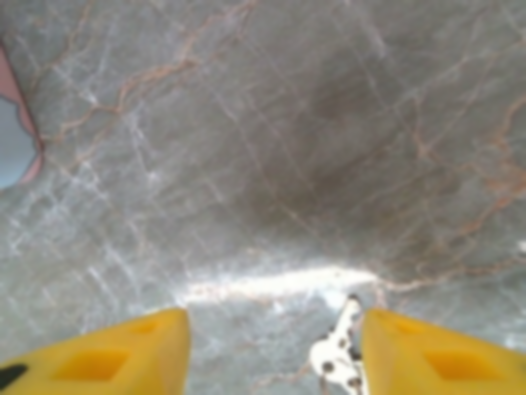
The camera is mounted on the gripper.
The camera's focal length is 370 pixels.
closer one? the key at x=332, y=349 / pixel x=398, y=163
pixel x=398, y=163

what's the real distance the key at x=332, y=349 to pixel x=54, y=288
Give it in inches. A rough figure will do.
4

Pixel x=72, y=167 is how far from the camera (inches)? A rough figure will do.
5

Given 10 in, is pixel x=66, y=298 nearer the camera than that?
yep

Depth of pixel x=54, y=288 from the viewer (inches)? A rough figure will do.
6

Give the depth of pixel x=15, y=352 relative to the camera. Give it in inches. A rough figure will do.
7

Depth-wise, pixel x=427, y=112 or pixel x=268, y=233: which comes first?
pixel x=427, y=112

